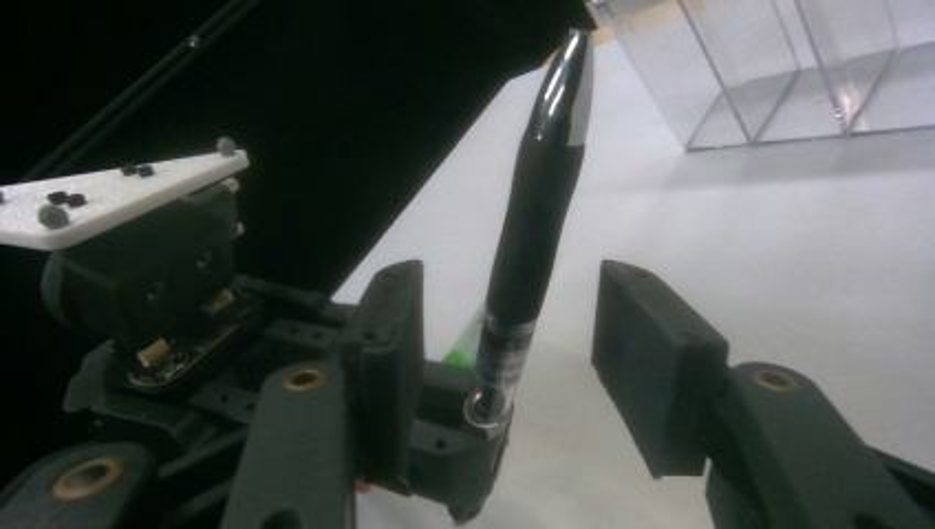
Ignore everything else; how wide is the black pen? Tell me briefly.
It measures about 0.011 meters.
